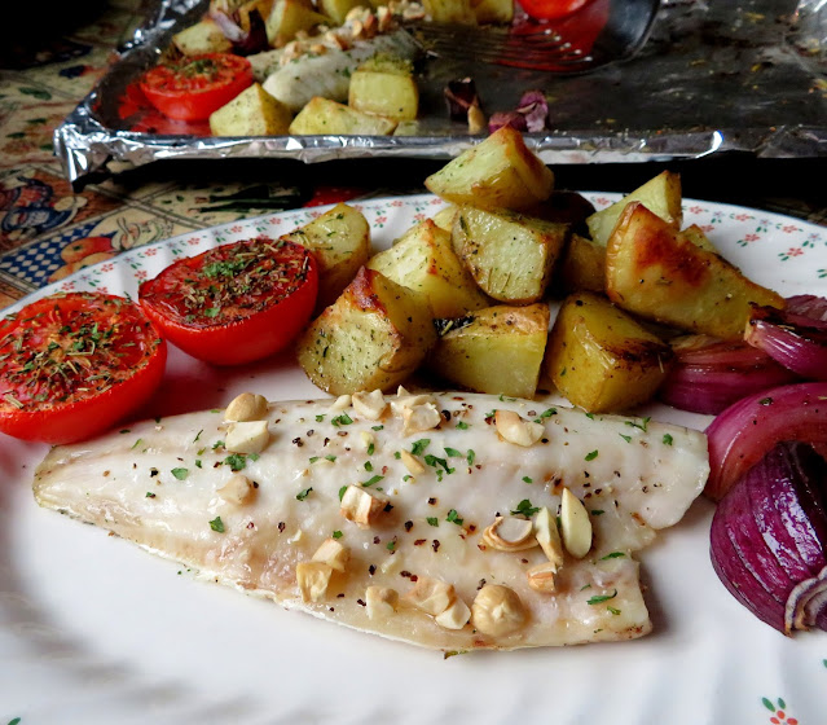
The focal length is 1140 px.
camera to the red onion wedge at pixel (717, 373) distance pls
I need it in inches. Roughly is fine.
14 inches
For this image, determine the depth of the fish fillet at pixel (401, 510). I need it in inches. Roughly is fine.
12 inches
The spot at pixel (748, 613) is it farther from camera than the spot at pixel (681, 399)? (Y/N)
N
